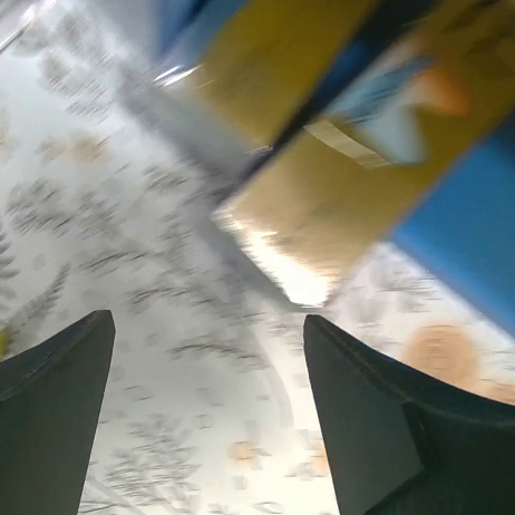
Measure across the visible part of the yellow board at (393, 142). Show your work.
Actual span ≈ 4.5 cm
Opposite edges: (344, 93), (434, 183)
Span in pixels = √((434 − 344)² + (183 − 93)²) = 127 px
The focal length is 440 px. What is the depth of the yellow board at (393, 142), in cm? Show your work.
Depth = focal length × actual span ÷ span in pixels = 440 × 4.5 ÷ 127 = 15.6 cm
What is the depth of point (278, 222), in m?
0.15
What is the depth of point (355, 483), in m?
0.10
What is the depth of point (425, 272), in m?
0.21
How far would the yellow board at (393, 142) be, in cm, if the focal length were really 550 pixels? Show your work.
Depth = focal length × actual span ÷ span in pixels = 550 × 4.5 ÷ 127 = 19.5 cm
